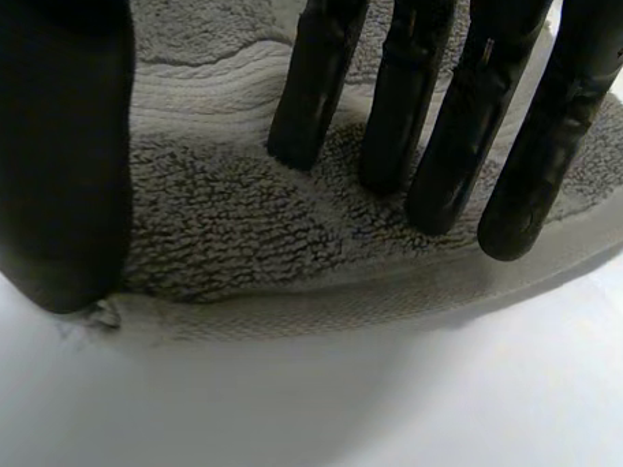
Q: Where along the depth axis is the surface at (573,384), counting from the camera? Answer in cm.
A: 14.0 centimetres or so.
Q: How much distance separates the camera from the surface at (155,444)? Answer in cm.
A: Its depth is about 9.9 centimetres.
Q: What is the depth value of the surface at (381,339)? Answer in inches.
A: The depth is 5.0 inches.
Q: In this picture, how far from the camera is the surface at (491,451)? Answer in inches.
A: About 4.6 inches.
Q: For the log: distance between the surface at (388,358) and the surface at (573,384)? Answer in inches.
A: roughly 2.2 inches
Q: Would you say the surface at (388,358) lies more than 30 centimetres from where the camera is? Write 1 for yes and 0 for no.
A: 0
